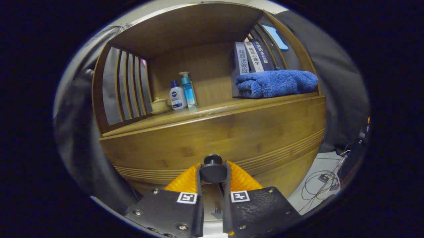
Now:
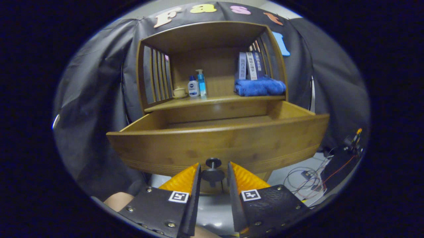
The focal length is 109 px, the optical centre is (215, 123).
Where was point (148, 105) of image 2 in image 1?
[110, 127]
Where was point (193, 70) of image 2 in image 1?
[177, 74]
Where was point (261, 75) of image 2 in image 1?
[270, 68]
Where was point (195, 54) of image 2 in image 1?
[177, 55]
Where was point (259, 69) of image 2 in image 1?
[266, 61]
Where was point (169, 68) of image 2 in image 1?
[146, 76]
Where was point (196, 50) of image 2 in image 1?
[179, 49]
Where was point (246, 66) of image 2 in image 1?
[247, 58]
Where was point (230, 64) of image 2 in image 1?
[223, 63]
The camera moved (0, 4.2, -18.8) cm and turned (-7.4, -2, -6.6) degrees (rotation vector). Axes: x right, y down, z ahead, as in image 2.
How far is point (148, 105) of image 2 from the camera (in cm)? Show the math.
Same point in image 1: (110, 127)
Lens distortion: too large to triangulate
Depth ≈ 39.3 cm
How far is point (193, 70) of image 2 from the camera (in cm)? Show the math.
Same point in image 1: (177, 74)
Lens distortion: too large to triangulate
Depth ≈ 62.3 cm
